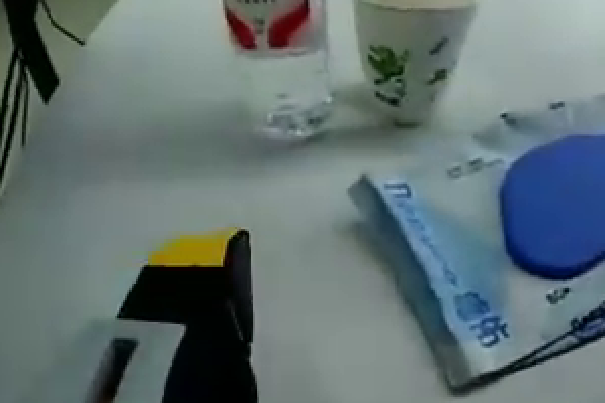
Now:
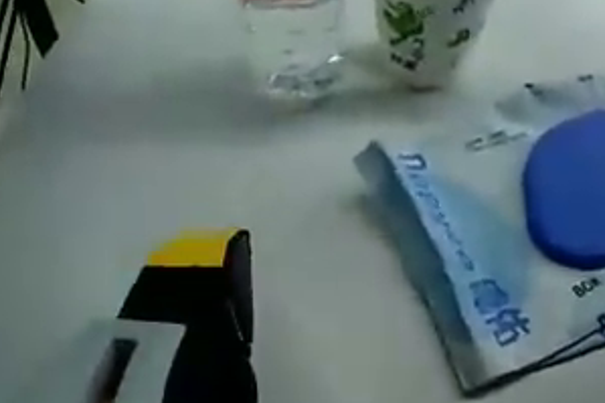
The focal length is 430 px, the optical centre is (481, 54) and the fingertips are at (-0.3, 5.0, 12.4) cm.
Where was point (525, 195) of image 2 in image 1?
[501, 215]
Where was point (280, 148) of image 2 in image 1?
[277, 181]
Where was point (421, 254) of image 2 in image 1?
[410, 272]
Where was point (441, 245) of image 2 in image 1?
[427, 264]
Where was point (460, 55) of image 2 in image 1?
[438, 91]
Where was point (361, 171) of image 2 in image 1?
[354, 201]
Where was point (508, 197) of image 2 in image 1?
[486, 218]
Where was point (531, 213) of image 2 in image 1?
[507, 231]
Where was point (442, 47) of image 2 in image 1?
[421, 85]
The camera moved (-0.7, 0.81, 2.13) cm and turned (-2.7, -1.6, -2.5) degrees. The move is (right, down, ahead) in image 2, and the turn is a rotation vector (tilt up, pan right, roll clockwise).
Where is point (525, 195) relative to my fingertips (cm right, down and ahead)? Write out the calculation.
Same point in image 1: (501, 215)
Lens distortion: small
With the camera's turn undone = (501, 215) rotated by (2.7, 1.6, 2.5) degrees = (506, 193)
Shift in x = 506 - 525 = -19 px
Pixels from centre = 506 - 481 = 25 px
Depth = (focal length × move right - pixels from centre × move ahead) / shift = (430 × (-0.7) - 25 × 2.13) / (-19) = (-301 - 53.25) / (-19) = -354.25 / (-19) = 18.6 cm
Right of the camera ≈ 2.0 cm
Down from the camera ≈ 6.4 cm
Offset = (right, down, depth) - fingertips = (2.0, 6.4, 18.6) - (-0.3, 5.0, 12.4) = (2.3, 1.4, 6.2) cm
Between the fingers? no
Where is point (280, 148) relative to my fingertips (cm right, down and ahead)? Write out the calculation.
Same point in image 1: (277, 181)
Lens distortion: too large to triangulate
Depth by eye ≈ 18.6 cm
Right of the camera ≈ -9.6 cm
Down from the camera ≈ 4.5 cm
Offset = (right, down, depth) - fingertips = (-9.6, 4.5, 18.6) - (-0.3, 5.0, 12.4) = (-9.3, -0.5, 6.2) cm
Between the fingers? no
